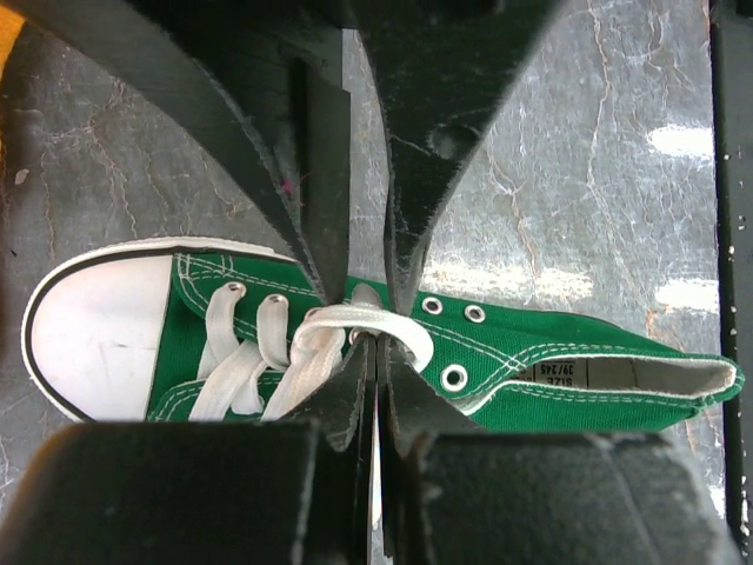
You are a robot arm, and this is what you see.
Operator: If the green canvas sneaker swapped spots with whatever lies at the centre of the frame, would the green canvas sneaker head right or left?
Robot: right
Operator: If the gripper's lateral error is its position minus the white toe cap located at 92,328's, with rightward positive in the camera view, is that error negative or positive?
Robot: positive
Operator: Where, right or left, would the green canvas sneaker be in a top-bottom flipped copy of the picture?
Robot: left
